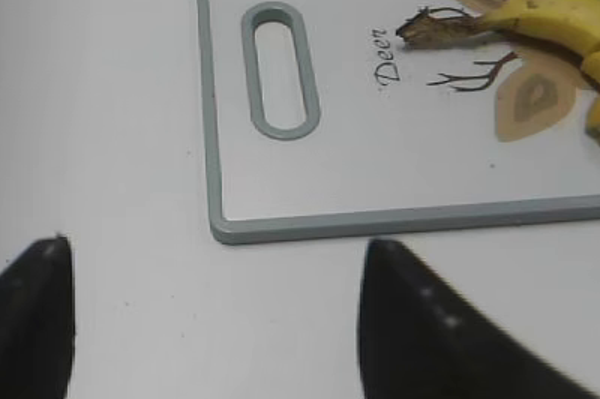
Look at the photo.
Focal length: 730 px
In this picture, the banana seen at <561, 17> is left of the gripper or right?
Right.

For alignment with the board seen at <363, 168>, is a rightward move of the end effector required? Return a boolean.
True

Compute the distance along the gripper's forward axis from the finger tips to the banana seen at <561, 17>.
Roughly 31.4 cm.

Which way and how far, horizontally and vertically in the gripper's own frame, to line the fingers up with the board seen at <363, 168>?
8.4 cm right, 10.3 cm down.

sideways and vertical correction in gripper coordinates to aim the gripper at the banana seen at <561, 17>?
20.2 cm right, 3.2 cm down.

